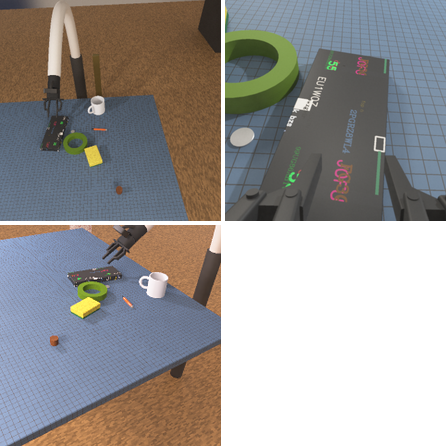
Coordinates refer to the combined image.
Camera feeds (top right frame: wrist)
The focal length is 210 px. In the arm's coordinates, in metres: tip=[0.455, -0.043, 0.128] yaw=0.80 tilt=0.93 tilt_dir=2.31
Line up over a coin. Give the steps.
Coin: at (242, 137)
Where the gripper would land if lowered vertically: (348, 186)
Offset right in the picture ≈ -0.099 m
Offset up in the picture ≈ 0.047 m
Picture right, in the arm's axes = (cos(yaw), sin(yaw)) = (cos(0.80), sin(0.80)) = (0.697, 0.717)
Picture up, in the arm's axes = (-sin(yaw), cos(yaw)) = (-0.717, 0.697)
Move = offset right * picture right + offset up * picture up = -0.099 * (0.697, 0.717) + 0.047 * (-0.717, 0.697) = (-0.103, -0.038) m
Target = tip + move = (0.455, -0.043) + (-0.103, -0.038) = (0.352, -0.081) m
Distance to move = sqrt((-0.103)^2 + (-0.038)^2) = 0.110 m
Lined up already (within 0.02 m)? 0.110 >= 0.02, so no
